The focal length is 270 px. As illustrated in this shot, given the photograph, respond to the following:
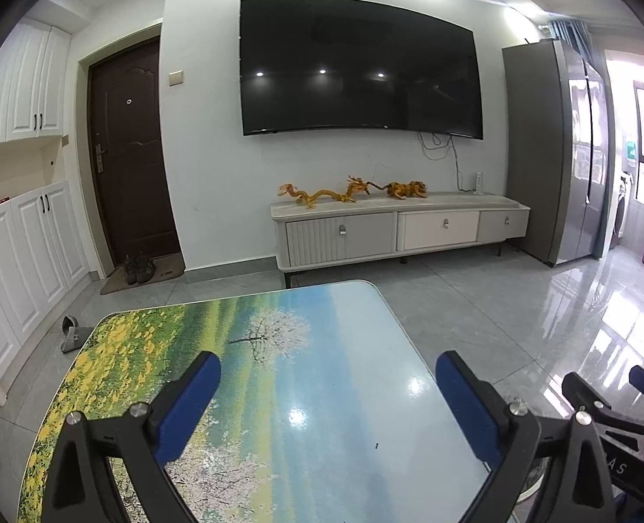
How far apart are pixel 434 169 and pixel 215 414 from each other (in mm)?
1795

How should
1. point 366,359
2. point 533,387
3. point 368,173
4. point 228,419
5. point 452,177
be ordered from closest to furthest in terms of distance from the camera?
point 228,419 < point 366,359 < point 533,387 < point 368,173 < point 452,177

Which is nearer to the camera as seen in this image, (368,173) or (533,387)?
(533,387)

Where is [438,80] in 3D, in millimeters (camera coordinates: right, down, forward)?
(725, -1162, 1291)

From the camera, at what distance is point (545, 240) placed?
146.1 cm

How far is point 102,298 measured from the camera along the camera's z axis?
142.9 centimetres

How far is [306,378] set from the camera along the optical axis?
0.990 ft

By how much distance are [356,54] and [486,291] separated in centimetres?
151.2

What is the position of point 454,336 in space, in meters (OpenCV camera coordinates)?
(0.548, 0.307, 0.979)

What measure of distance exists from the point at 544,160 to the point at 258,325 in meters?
2.11

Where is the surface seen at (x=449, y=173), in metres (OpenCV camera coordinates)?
(0.881, -0.619, 1.641)

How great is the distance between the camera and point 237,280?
1.57 metres

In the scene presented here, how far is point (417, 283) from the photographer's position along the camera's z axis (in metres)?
1.40

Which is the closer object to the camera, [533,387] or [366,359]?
[366,359]

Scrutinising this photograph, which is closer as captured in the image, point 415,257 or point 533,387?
point 533,387

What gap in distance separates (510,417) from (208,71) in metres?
1.67

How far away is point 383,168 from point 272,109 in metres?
0.74

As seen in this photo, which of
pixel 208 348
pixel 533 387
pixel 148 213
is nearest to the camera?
pixel 208 348

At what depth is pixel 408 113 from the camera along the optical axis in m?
1.36

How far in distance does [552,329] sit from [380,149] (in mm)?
1381

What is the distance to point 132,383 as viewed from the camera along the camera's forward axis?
282 millimetres

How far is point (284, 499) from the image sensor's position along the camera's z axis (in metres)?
0.16

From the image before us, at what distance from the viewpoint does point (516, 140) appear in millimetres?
1537
